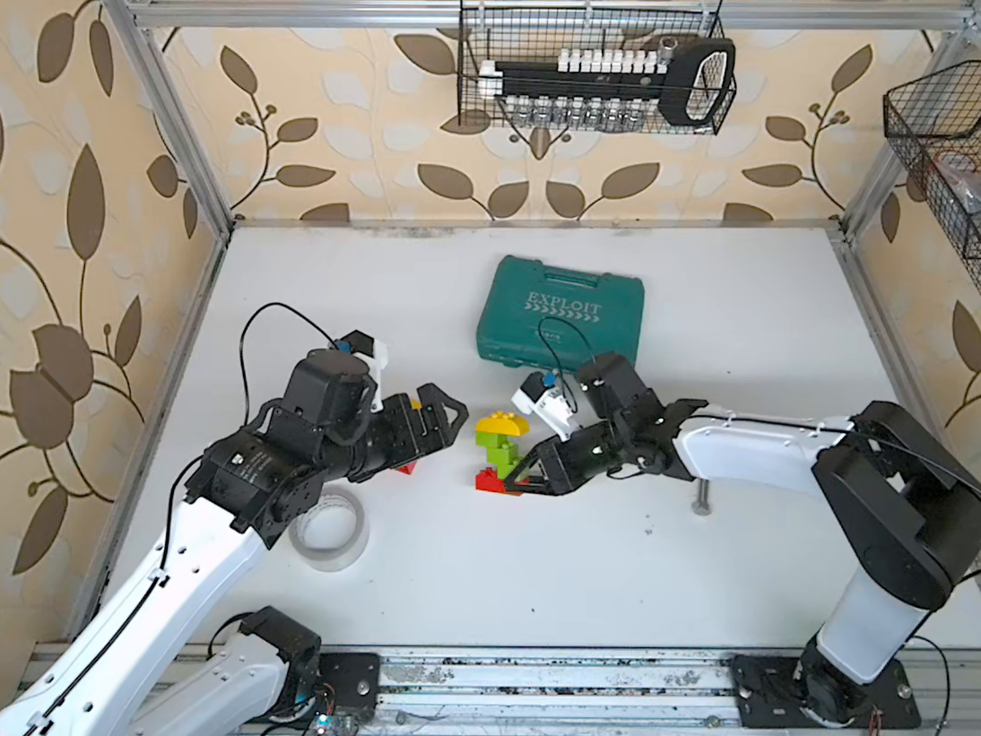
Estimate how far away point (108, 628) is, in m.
0.436
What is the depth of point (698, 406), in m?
0.689
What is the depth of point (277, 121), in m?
1.094
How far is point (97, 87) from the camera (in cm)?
91.0
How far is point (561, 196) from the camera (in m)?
1.219
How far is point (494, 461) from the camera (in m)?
0.855
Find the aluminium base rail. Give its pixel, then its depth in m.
(432, 695), 0.766 m
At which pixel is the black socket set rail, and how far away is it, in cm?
(689, 80), 84.6 cm
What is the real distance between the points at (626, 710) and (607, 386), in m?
0.369
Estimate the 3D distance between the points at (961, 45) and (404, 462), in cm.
96.2
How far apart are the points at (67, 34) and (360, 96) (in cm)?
39.1
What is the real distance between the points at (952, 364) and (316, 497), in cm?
96.3
